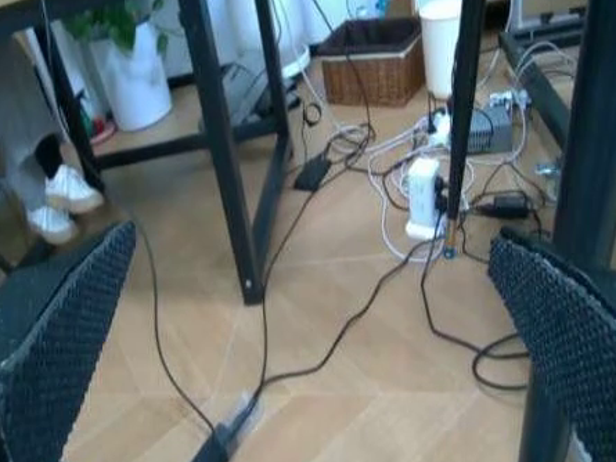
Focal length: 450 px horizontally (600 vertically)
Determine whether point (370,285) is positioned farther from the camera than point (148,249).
No
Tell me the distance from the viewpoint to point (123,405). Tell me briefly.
Somewhere near 1075 mm.
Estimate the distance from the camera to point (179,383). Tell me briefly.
Depth: 1090 mm.
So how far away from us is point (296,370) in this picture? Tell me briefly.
About 1056 mm.
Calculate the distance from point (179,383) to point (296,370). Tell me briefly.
The distance is about 298 mm.
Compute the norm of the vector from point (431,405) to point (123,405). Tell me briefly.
Straight line: 724 mm.
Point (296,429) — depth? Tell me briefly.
Somewhere near 944 mm.
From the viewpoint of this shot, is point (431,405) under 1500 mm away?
Yes
